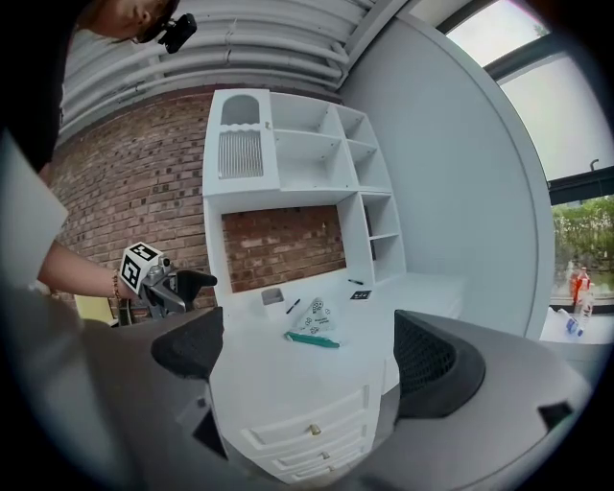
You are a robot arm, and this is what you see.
**Question:** What is the true 3D distance from the spot at (240, 352) to the spot at (210, 168)?
**Answer:** around 64.7 centimetres

**Question:** In this image, which is closer: the spot at (240, 352) or the spot at (210, 168)?
**Answer:** the spot at (240, 352)

**Question:** how far away is the spot at (391, 279) from the spot at (354, 197)
**Answer:** around 50.8 centimetres

**Question:** Of the spot at (391, 279) and the spot at (361, 313), which lies nearer to the camera?
**Answer:** the spot at (361, 313)

